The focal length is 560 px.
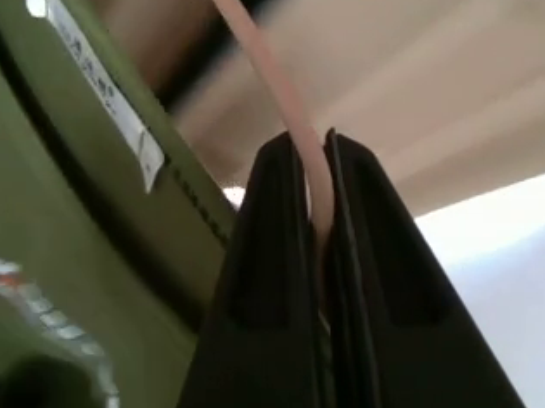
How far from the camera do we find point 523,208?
1023mm

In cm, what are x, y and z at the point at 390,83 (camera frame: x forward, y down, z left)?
(84.9, -18.4, -17.8)

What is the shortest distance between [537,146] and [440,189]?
234 millimetres

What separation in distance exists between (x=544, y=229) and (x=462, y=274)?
183mm

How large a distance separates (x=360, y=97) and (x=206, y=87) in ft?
0.81

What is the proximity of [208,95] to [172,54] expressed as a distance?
0.398 feet

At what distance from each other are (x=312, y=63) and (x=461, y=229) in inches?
20.52

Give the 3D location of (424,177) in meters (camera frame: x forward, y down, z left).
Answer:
(1.161, -0.056, -0.313)

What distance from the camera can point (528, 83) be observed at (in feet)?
2.71

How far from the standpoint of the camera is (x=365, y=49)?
758 mm

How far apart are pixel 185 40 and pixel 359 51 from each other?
0.768 ft

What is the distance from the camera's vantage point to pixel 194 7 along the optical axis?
26.40 inches

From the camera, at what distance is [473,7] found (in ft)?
2.17

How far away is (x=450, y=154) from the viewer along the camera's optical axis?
3.546 ft

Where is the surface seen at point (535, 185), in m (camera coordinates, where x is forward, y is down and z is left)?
(1.007, -0.033, -0.471)

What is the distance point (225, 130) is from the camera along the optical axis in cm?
100.8

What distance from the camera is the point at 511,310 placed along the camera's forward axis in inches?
40.19

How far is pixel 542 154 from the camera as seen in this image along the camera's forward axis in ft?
3.14
